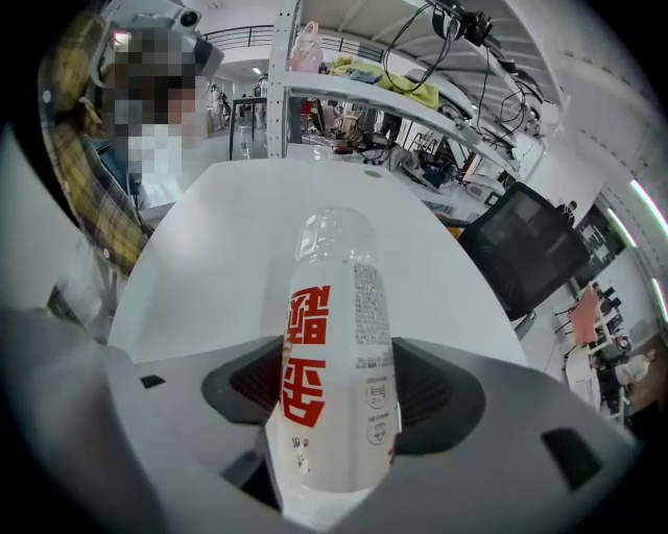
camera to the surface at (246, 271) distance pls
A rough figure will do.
Approximately 0.19m
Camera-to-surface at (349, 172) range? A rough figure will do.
Approximately 0.44m
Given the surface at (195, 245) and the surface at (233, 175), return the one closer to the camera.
The surface at (195, 245)
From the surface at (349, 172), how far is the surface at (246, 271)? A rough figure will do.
Approximately 0.41m
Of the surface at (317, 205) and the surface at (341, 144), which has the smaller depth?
The surface at (317, 205)
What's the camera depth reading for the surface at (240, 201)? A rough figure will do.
Approximately 0.28m
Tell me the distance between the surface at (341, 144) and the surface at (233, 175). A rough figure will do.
Approximately 0.66m
